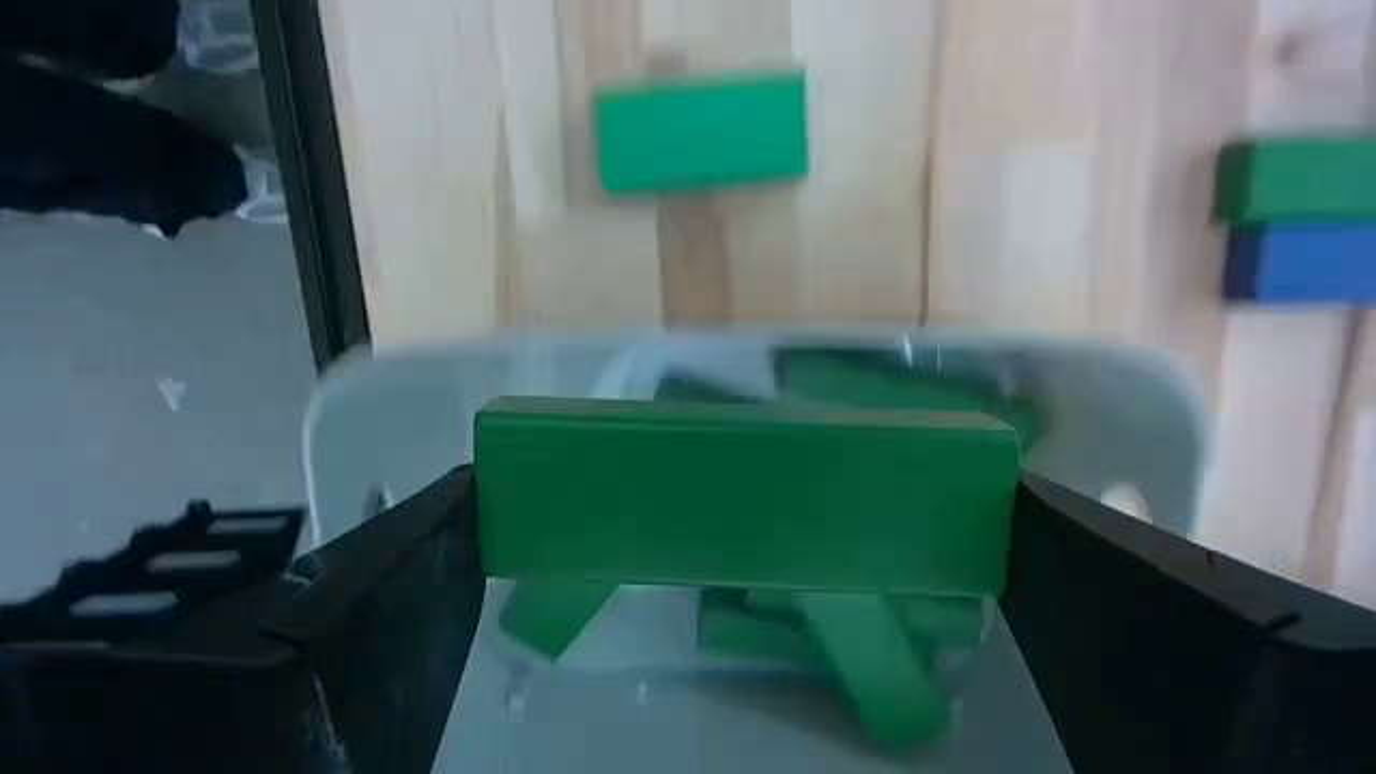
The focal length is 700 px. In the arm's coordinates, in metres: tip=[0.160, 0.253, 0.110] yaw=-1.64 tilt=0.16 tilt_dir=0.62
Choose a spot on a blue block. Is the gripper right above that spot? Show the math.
Blue block: at (1297, 265)
Going straight down, the gripper lands at: (751, 501)
Error right in the picture ≈ 0.154 m
Error up in the picture ≈ 0.031 m
Picture right, in the arm's axes = (cos(yaw), sin(yaw)) = (cos(-1.64), sin(-1.64)) = (-0.069, -0.998)
Picture up, in the arm's axes = (-sin(yaw), cos(yaw)) = (0.998, -0.069)
Move = error right * picture right + error up * picture up = 0.154 * (-0.069, -0.998) + 0.031 * (0.998, -0.069) = (0.020, -0.156) m
Target = tip + move = (0.160, 0.253) + (0.020, -0.156) = (0.180, 0.097) m
Distance to move = sqrt(0.020^2 + (-0.156)^2) = 0.157 m
Lined up (within 0.02 m)? 0.157 >= 0.02, so no
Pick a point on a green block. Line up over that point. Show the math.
Green block: at (695, 132)
Going straight down, the gripper lands at: (751, 501)
Error right in the picture ≈ -0.020 m
Error up in the picture ≈ 0.066 m
Picture right, in the arm's axes = (cos(yaw), sin(yaw)) = (cos(-1.64), sin(-1.64)) = (-0.069, -0.998)
Picture up, in the arm's axes = (-sin(yaw), cos(yaw)) = (0.998, -0.069)
Move = error right * picture right + error up * picture up = -0.020 * (-0.069, -0.998) + 0.066 * (0.998, -0.069) = (0.067, 0.015) m
Target = tip + move = (0.160, 0.253) + (0.067, 0.015) = (0.227, 0.268) m
Distance to move = sqrt(0.067^2 + 0.015^2) = 0.069 m
Lined up to begin with (within 0.02 m)? 0.069 >= 0.02, so no
